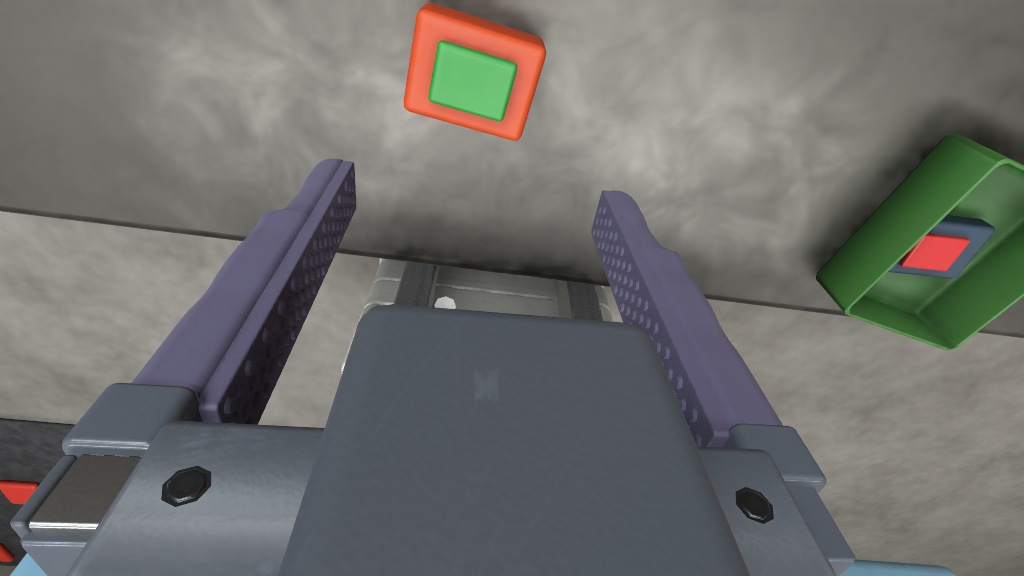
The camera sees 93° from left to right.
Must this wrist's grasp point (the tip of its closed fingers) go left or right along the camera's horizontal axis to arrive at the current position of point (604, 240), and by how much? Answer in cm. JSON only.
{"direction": "right", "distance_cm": 4.1}

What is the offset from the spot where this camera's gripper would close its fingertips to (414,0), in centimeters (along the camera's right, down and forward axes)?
(-4.9, -14.6, 13.5)

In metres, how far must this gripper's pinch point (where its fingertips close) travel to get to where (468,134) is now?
0.20

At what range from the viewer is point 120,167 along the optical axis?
365 millimetres

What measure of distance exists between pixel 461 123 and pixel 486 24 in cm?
5.9

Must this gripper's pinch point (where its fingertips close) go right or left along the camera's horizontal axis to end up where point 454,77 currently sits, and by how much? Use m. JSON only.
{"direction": "left", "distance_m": 0.023}

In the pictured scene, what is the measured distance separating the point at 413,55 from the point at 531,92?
7.3cm

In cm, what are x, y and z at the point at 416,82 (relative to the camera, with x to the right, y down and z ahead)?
(-5.8, -12.5, 29.7)

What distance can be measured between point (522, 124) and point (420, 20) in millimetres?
83

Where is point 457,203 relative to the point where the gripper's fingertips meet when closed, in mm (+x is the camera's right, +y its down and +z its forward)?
(-32, -36, 219)

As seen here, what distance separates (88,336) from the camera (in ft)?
5.32

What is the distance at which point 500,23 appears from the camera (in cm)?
30.9

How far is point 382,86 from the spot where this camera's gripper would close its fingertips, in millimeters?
211

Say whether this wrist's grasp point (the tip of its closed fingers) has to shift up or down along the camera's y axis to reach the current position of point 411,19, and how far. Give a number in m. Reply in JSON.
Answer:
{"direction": "up", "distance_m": 0.138}

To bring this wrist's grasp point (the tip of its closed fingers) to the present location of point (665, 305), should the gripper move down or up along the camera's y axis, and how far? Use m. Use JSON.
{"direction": "down", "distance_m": 0.034}

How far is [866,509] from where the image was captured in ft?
7.57

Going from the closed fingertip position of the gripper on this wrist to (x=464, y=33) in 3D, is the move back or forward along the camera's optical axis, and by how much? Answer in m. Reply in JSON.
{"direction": "forward", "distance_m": 0.116}

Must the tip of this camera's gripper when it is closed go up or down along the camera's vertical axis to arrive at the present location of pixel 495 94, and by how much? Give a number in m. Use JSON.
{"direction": "up", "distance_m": 0.087}

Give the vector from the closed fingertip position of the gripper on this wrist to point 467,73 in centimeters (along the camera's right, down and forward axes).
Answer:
(-1.5, -9.6, 12.3)

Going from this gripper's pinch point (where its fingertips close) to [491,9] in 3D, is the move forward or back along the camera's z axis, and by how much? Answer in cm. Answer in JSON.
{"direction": "forward", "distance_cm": 13.8}
